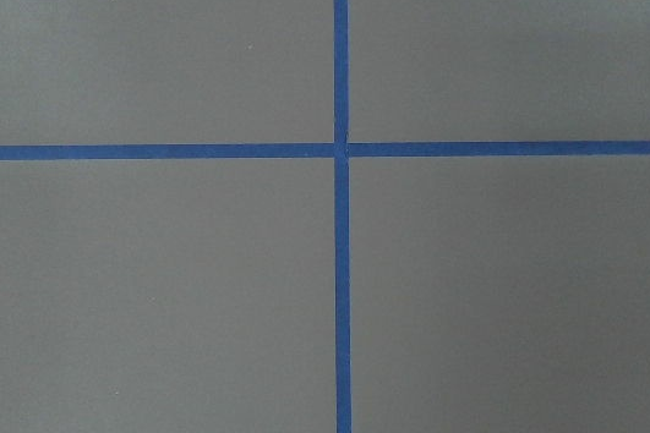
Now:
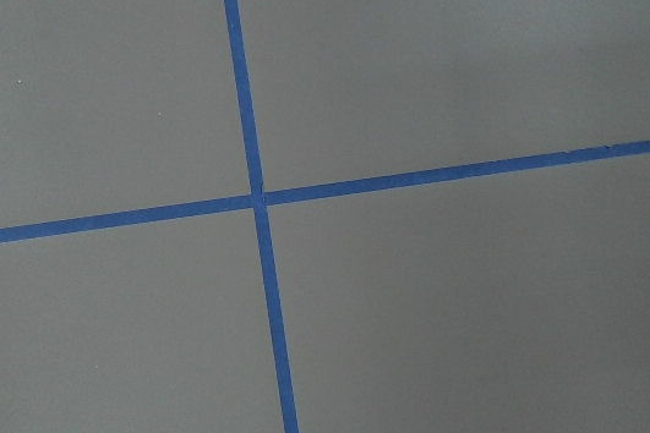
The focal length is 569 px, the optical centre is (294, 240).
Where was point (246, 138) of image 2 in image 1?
[337, 84]
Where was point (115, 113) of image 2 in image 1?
[205, 40]
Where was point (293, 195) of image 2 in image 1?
[378, 149]
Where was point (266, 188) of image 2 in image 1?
[350, 139]
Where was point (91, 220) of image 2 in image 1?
[166, 149]
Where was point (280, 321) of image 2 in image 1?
[347, 279]
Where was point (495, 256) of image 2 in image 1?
[586, 243]
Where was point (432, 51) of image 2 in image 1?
[549, 15]
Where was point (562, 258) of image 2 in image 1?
out of view
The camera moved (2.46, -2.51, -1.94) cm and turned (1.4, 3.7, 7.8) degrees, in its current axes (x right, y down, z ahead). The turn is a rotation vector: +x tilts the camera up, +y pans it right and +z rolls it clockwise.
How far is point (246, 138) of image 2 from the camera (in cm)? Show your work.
Same point in image 1: (337, 84)
Lens distortion: small
Corrected for the turn = (337, 84) rotated by (-1.4, -3.7, -7.8) degrees = (280, 97)
Disparity in y = 97 - 138 = -41 px
Pixels from centre = 97 - 240 = -143 px
Depth = (focal length × move down - pixels from centre × move ahead) / disparity = (569 × (-2.51) - (-143) × (-1.94)) / (-41) = (-1428.19 - 277.42) / (-41) = -1705.61 / (-41) = 41.6 cm
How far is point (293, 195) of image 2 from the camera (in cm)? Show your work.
Same point in image 1: (378, 149)
Lens distortion: small
Corrected for the turn = (378, 149) rotated by (-1.4, -3.7, -7.8) degrees = (329, 156)
Disparity in y = 156 - 195 = -39 px
Pixels from centre = 156 - 240 = -84 px
Depth = (focal length × move down - pixels from centre × move ahead) / disparity = (569 × (-2.51) - (-84) × (-1.94)) / (-39) = (-1428.19 - 162.96) / (-39) = -1591.15 / (-39) = 40.8 cm
